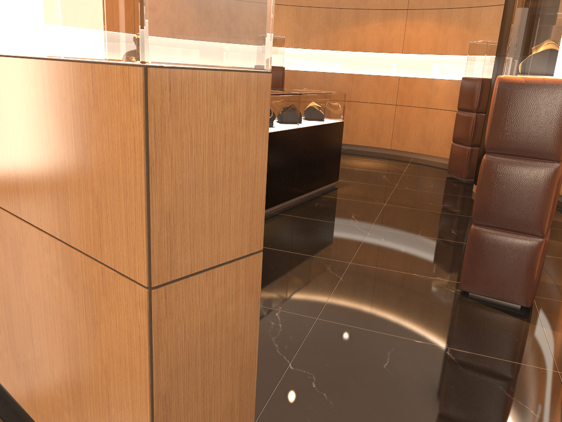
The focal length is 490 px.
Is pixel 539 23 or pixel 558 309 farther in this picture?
pixel 558 309

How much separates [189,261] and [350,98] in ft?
28.4

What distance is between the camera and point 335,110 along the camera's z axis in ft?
20.0

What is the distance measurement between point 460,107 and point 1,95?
22.7 feet

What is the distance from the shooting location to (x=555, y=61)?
2881 millimetres

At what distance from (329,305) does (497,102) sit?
1667 mm

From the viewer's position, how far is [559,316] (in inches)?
126

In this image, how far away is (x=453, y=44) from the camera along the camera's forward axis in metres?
8.26

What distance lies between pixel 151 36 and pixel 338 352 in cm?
206

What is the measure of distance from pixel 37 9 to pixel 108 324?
0.87 meters

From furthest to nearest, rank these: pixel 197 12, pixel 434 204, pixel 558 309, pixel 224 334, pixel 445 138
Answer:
pixel 445 138 > pixel 434 204 > pixel 558 309 > pixel 224 334 > pixel 197 12

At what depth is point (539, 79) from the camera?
2.91 metres

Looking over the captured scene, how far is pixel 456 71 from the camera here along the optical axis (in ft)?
27.2

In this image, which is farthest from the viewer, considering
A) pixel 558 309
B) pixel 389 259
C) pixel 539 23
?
pixel 389 259

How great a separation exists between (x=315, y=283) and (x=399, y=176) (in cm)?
435

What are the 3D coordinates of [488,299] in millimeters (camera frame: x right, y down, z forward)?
(1449, 616, 3404)

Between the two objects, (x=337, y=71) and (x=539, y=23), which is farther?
(x=337, y=71)

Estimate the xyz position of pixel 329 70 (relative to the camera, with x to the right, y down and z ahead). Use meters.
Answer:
(0.93, -2.70, 9.38)

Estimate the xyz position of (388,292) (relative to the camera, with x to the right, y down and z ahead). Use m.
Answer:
(0.76, 0.57, 3.41)

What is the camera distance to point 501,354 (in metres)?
2.73

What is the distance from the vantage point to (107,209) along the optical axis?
1.23 metres

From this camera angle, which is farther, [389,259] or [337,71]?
[337,71]

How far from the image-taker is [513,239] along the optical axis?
3177mm
